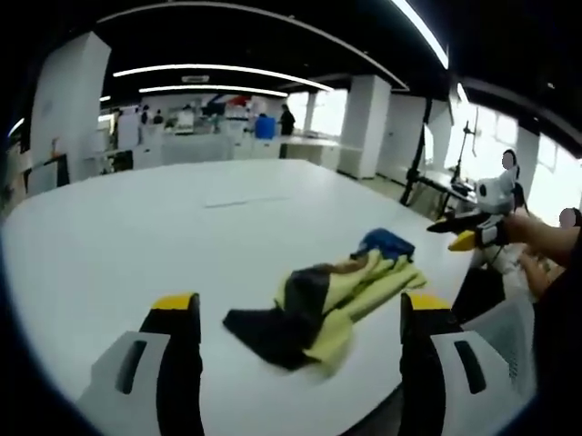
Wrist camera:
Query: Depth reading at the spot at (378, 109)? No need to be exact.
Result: 3.9m.
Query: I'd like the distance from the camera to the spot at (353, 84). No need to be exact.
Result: 4.0m.
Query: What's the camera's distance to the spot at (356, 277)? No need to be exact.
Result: 0.3m.
